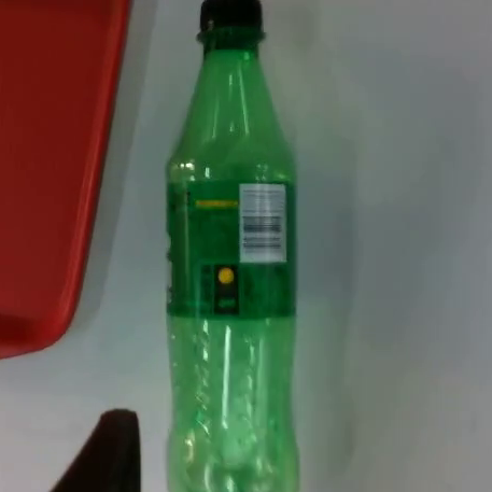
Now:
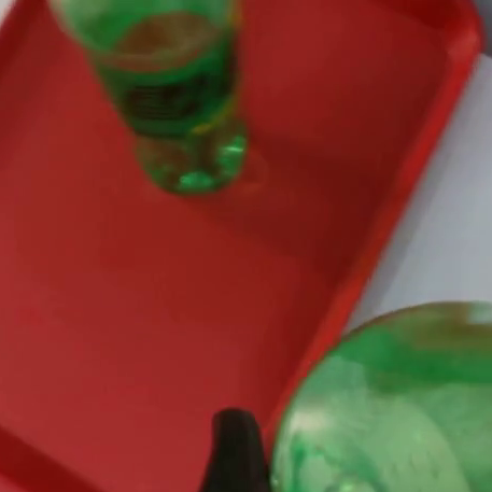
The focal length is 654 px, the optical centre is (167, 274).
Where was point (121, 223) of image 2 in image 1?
out of view
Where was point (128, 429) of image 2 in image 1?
out of view
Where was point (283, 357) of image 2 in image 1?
[74, 116]
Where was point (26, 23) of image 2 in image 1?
out of view
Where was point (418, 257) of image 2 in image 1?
out of view
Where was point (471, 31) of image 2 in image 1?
out of view
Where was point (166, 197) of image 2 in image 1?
out of view
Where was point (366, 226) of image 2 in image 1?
out of view
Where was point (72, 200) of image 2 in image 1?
out of view
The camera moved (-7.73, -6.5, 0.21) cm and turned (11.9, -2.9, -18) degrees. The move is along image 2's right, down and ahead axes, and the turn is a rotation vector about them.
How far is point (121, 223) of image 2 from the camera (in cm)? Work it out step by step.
Match in image 1: out of view, so can't triangulate
Depth by eye ≈ 38.3 cm
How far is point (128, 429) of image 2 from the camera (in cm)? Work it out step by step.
Match in image 1: out of view, so can't triangulate
Depth by eye ≈ 35.9 cm
